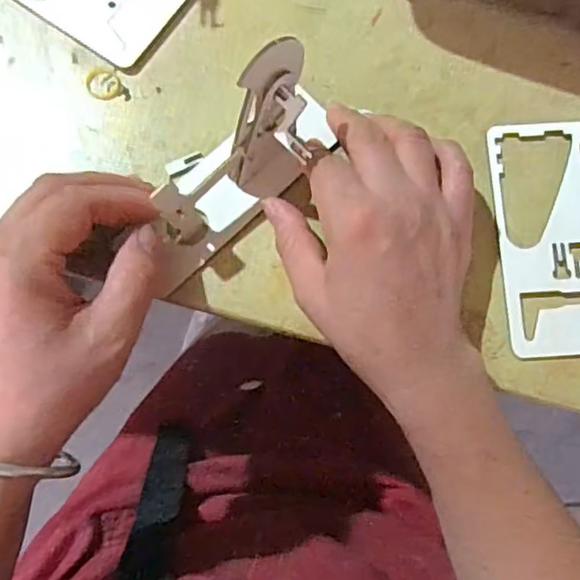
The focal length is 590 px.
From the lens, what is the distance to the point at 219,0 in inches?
15.19

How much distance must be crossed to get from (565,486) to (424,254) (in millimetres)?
953

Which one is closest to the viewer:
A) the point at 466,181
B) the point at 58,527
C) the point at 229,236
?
the point at 466,181

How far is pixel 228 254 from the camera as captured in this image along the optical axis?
1.132 feet

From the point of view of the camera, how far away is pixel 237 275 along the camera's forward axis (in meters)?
0.343

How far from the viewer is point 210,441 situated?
53.1 centimetres

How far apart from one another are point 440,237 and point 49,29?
26.6cm

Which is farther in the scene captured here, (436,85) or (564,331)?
(436,85)

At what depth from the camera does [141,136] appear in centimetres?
36.8

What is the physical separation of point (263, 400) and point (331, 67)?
343 mm

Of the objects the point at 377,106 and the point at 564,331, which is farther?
the point at 377,106

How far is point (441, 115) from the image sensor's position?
1.182 feet

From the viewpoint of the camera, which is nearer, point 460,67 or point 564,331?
point 564,331

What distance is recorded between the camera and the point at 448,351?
28.5 centimetres

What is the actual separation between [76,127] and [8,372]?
6.46 inches

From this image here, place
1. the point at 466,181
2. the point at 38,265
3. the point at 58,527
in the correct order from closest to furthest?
the point at 38,265, the point at 466,181, the point at 58,527

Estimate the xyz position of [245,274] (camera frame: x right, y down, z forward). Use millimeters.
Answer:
(-24, -8, 343)

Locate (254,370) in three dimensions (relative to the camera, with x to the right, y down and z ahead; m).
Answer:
(-0.036, 0.091, 0.651)

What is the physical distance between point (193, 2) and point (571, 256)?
27.6 centimetres

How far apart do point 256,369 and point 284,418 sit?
99mm

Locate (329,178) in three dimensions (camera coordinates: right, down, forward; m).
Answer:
(0.021, -0.055, 0.298)

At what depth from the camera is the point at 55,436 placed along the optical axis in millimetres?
287

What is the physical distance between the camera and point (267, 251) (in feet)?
1.137
